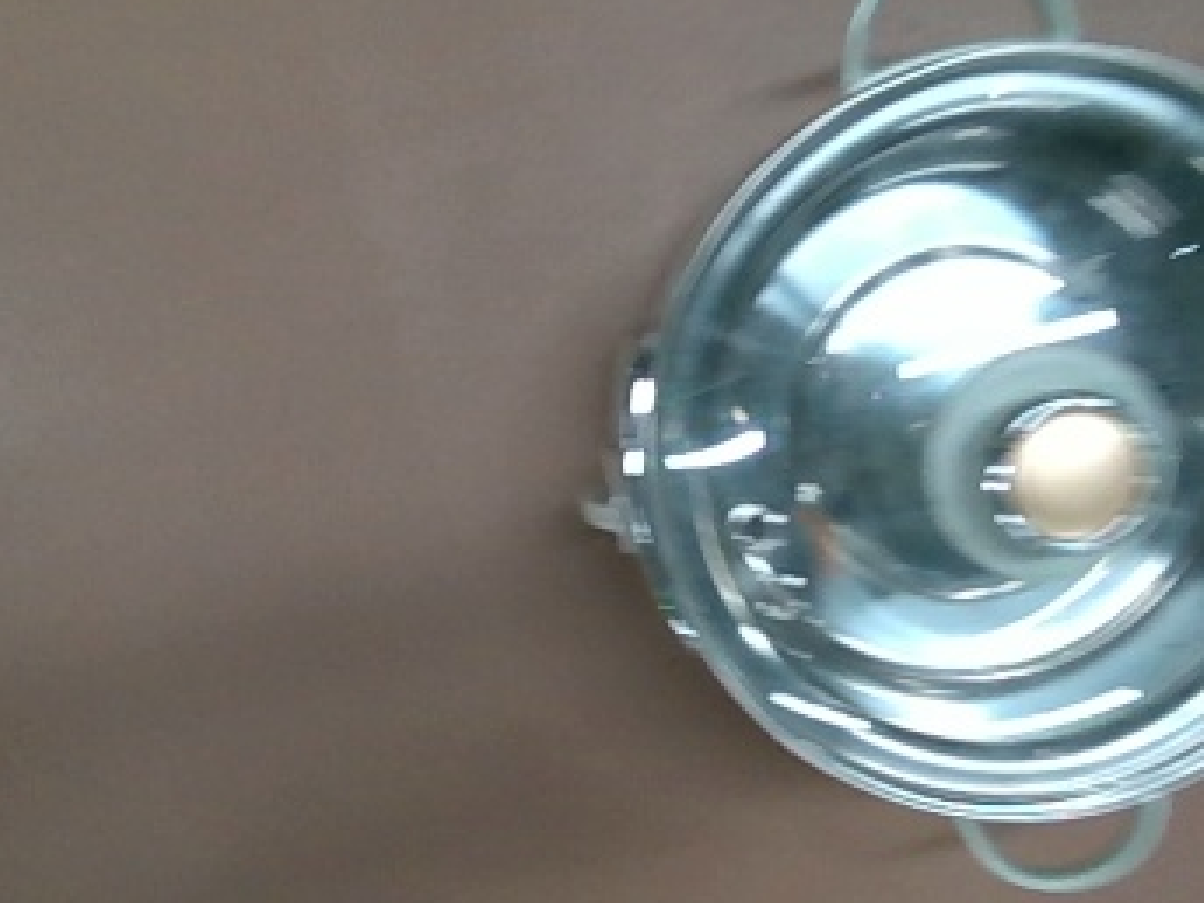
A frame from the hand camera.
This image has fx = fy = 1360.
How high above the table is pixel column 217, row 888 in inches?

roughly 0.0 inches

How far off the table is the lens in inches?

roughly 21.8 inches

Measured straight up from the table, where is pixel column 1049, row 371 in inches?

roughly 6.5 inches

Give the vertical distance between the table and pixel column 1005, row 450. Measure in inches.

roughly 6.8 inches

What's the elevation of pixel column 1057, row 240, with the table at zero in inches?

roughly 1.7 inches

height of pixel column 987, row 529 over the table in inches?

roughly 6.6 inches

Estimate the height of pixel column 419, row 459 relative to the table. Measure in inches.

roughly 0.0 inches

